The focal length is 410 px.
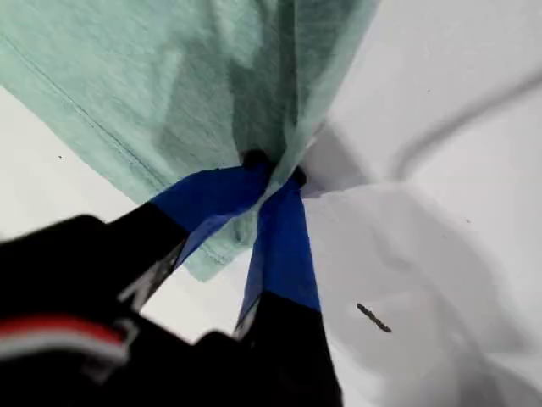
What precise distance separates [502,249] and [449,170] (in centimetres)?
3.1

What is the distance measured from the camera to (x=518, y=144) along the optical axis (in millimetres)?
105

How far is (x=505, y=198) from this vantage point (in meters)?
0.115

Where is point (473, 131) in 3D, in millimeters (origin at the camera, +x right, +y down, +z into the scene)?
(53, -19, 107)

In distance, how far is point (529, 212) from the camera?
115mm

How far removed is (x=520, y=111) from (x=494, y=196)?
0.082 feet

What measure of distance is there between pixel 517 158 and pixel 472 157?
0.010 metres

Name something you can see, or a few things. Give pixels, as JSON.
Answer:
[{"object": "tshirt", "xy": [186, 93]}]

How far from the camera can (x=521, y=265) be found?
12.6cm

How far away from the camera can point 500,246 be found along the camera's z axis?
0.124 m

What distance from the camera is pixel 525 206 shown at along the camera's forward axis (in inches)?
4.50

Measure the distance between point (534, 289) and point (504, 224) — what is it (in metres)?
0.027

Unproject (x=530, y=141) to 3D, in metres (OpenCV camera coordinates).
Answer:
(0.065, -0.016, 0.104)

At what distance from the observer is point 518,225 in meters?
0.118

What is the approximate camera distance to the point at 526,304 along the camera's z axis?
0.441ft
